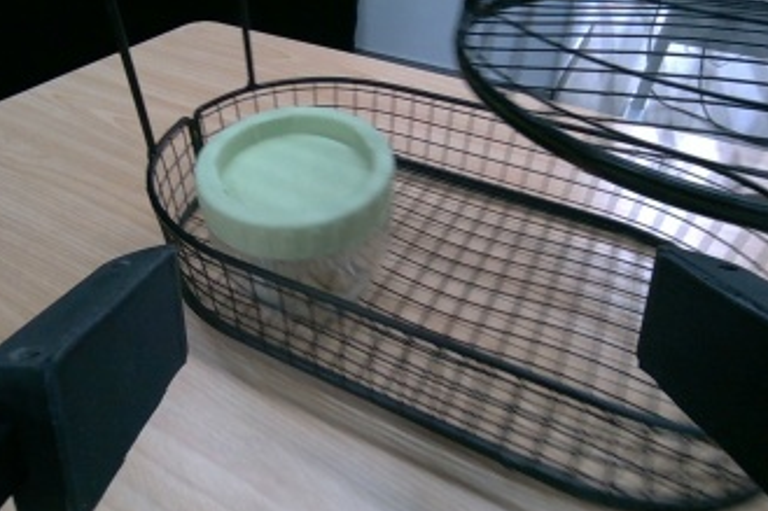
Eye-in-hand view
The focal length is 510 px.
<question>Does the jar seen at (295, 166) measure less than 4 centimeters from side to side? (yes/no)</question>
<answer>No.</answer>
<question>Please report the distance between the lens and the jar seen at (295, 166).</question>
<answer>Around 21.3 centimeters.</answer>
